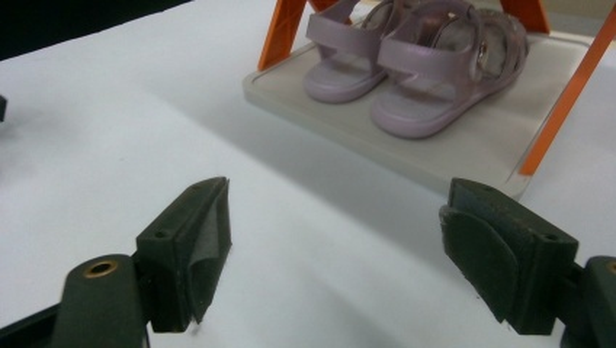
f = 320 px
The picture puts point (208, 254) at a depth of 3.2 inches.
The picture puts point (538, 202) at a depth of 7.4 inches.
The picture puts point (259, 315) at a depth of 6.0 inches.
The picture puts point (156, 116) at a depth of 11.3 inches.
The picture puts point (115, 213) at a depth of 8.1 inches.
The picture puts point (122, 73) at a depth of 13.9 inches.
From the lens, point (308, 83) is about 10.2 inches away.
